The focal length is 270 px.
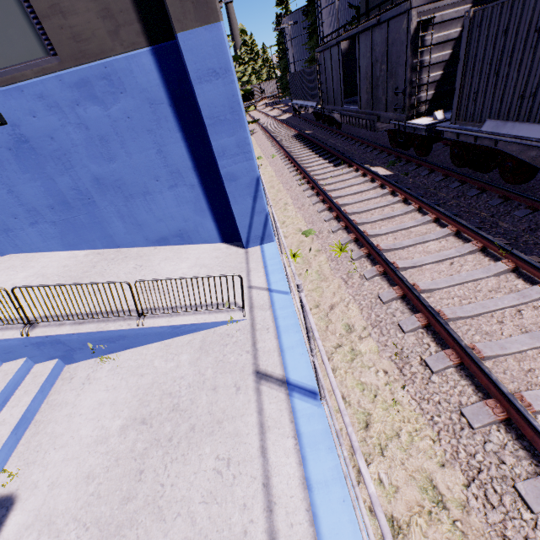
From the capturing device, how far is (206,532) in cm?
299

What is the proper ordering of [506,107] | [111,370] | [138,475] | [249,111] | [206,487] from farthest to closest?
[249,111], [506,107], [111,370], [138,475], [206,487]

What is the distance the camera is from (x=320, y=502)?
2.99 meters

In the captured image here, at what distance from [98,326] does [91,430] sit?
1910 millimetres

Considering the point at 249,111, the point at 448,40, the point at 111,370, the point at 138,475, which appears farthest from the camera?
the point at 249,111

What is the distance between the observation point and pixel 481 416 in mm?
3197

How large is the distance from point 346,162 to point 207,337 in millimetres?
10729

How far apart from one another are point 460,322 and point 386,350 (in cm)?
129

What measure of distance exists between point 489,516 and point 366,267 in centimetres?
423

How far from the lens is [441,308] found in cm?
468

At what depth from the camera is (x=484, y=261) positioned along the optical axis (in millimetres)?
5375

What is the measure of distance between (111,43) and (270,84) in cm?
8701

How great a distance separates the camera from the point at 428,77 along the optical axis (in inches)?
364

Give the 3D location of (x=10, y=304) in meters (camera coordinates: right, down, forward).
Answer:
(-5.74, 0.76, 5.97)

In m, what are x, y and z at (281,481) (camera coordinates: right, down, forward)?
(0.14, 2.52, 3.22)

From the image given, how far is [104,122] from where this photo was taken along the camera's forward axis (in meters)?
6.39

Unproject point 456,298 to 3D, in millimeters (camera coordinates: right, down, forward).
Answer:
(3308, 503, 4801)

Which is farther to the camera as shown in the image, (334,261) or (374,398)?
(334,261)

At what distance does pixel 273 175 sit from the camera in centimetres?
1396

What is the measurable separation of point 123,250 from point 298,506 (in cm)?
761

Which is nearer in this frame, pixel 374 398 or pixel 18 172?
pixel 374 398

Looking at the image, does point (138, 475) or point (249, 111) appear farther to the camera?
point (249, 111)

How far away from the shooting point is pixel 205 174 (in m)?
7.30
